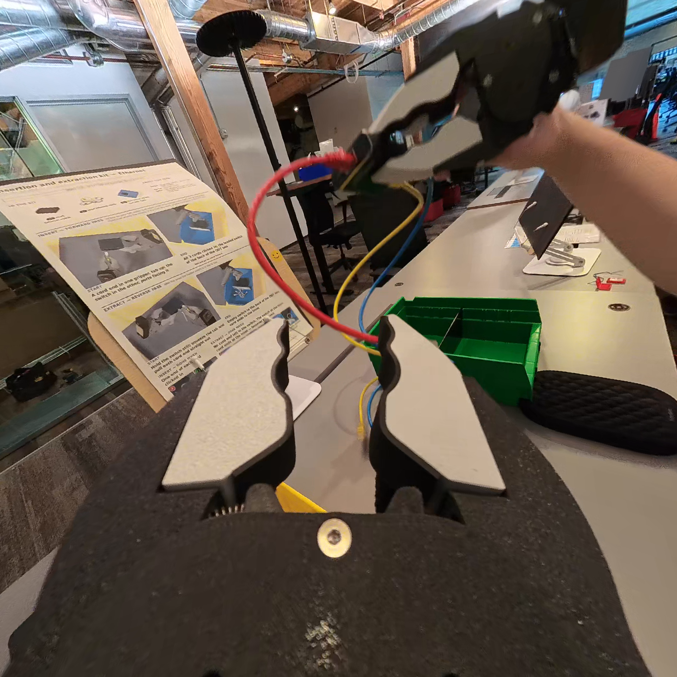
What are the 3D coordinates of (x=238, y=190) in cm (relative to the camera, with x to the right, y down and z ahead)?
(-102.3, -151.0, 290.7)

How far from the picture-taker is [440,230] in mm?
4063

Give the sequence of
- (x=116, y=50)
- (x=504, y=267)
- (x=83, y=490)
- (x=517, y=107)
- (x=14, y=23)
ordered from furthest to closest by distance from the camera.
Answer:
(x=116, y=50), (x=14, y=23), (x=83, y=490), (x=504, y=267), (x=517, y=107)

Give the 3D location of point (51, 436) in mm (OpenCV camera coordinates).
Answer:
(-2202, 751, 2180)

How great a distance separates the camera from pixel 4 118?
268.5 centimetres

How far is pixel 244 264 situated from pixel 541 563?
0.54m

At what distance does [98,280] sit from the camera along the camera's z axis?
384mm

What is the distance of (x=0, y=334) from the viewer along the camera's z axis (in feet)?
11.42

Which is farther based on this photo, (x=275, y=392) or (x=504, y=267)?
(x=504, y=267)

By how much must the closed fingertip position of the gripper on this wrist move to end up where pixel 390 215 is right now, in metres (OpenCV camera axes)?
(0.301, -0.703, 1.505)

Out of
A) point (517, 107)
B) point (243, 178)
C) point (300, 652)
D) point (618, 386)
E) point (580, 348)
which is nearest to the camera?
point (300, 652)

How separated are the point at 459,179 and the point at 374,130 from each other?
0.09 m

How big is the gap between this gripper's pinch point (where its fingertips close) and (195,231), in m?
0.45

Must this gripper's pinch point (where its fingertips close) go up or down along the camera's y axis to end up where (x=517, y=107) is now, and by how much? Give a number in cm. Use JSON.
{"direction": "up", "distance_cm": 16.3}

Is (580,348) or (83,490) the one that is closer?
(580,348)

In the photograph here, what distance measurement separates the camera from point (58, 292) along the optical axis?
3.65 metres

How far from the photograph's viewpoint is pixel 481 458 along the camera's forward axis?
0.07 m

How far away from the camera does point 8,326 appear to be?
3555 millimetres

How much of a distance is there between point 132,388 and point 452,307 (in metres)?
2.81

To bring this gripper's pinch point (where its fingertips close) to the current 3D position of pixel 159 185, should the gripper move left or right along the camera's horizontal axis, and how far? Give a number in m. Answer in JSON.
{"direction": "left", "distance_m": 0.311}

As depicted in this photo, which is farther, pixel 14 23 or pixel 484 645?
pixel 14 23

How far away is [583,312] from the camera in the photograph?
643mm

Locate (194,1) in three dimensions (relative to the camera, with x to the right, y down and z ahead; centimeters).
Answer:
(-124.5, -291.6, 246.1)

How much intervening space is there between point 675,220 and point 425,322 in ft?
1.62

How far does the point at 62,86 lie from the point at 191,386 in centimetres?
447.8

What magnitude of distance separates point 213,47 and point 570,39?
223.7 cm

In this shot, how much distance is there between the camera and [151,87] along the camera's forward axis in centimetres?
336.1
